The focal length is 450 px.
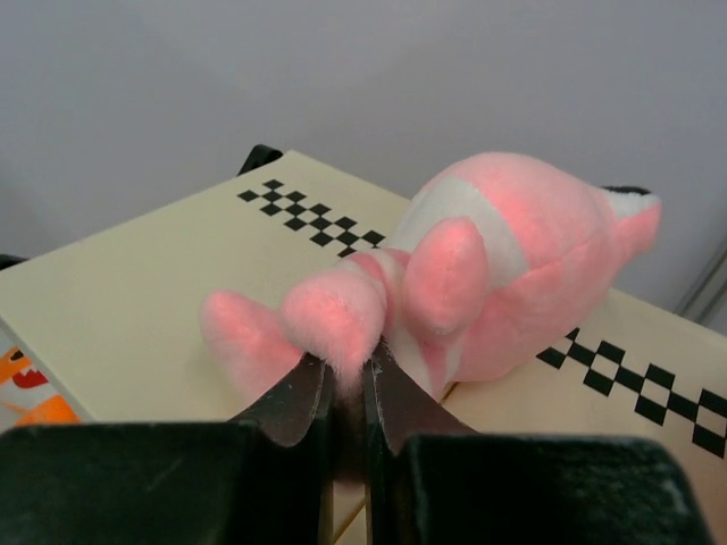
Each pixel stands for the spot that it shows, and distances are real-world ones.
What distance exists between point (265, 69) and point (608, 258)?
43.0cm

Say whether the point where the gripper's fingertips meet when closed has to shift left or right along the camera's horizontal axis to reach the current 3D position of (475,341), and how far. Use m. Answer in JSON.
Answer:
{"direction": "right", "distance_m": 0.045}

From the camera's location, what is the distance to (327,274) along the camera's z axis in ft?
0.402

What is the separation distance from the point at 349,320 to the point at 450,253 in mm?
40

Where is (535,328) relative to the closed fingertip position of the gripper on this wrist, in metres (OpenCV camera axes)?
(0.069, 0.000, 0.020)

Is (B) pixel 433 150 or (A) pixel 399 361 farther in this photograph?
(B) pixel 433 150

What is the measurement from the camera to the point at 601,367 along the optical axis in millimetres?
225

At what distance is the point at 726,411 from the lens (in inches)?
8.21

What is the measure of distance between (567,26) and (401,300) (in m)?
0.410

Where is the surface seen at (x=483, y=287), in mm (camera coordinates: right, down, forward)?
(38, 4, 140)

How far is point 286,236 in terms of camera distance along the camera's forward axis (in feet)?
0.963

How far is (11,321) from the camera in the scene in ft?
0.698

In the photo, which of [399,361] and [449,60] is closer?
[399,361]

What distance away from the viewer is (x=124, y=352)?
205 mm

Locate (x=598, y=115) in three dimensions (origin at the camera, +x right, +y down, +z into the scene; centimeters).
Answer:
(24.7, -17.0, 46.5)

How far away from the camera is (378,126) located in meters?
0.503

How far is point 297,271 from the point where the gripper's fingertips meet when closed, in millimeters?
124

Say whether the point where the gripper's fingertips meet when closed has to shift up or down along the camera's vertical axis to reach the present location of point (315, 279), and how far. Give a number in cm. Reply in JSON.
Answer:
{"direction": "up", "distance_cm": 1.9}

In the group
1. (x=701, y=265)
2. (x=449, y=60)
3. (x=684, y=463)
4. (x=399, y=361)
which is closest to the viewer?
(x=399, y=361)

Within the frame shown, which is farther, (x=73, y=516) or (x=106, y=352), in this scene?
(x=106, y=352)

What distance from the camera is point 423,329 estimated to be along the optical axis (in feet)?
0.469

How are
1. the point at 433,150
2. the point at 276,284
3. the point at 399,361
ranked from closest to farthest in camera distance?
the point at 399,361, the point at 276,284, the point at 433,150

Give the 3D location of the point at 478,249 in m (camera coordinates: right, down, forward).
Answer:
(0.035, -0.008, 0.134)

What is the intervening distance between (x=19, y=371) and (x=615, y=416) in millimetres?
703

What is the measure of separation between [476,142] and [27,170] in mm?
589

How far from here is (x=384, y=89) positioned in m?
0.477

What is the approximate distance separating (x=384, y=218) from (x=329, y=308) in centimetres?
21.2
